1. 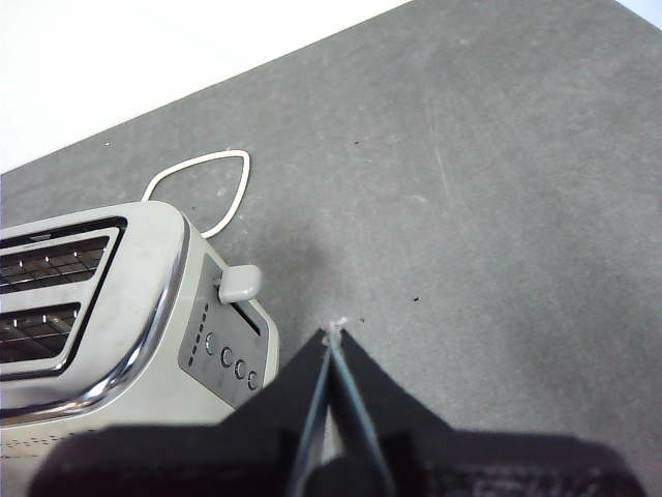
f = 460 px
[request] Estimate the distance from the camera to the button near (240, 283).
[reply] approximately 32.1 centimeters
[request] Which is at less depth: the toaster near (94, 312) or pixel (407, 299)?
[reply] the toaster near (94, 312)
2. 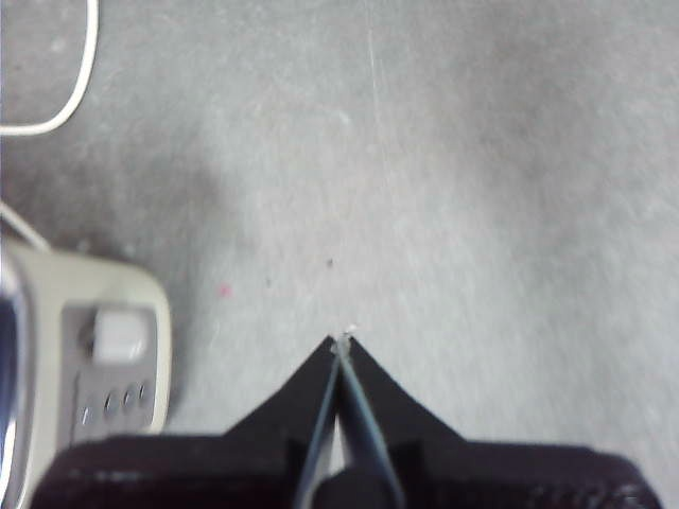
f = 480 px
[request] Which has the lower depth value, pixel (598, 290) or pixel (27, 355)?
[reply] pixel (27, 355)
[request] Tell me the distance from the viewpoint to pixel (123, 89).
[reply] approximately 41.5 centimeters
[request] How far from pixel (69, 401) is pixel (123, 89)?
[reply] approximately 28.1 centimeters
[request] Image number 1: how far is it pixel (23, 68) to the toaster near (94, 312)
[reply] approximately 61.8 centimeters
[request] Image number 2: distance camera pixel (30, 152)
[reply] approximately 41.3 centimeters
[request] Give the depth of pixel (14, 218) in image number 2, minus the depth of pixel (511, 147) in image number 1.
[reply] -8.8 centimeters
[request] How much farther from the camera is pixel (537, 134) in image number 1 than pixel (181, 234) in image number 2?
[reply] 9.8 centimeters
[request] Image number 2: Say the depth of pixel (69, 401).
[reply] approximately 24.3 centimeters
